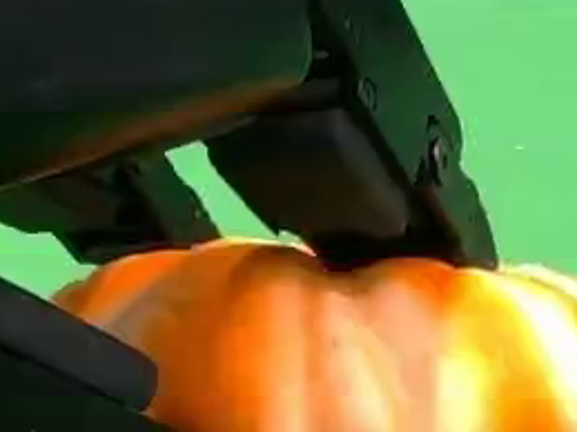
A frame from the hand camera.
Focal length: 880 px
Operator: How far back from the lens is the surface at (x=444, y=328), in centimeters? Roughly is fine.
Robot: about 13 cm
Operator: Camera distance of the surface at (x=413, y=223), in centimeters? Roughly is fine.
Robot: about 13 cm
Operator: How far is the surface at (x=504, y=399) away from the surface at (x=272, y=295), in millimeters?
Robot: about 38 mm
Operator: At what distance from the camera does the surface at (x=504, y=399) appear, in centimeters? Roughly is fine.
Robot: about 13 cm
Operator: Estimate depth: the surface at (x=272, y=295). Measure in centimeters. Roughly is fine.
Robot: about 13 cm
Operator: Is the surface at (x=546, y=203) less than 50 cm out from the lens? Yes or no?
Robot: yes
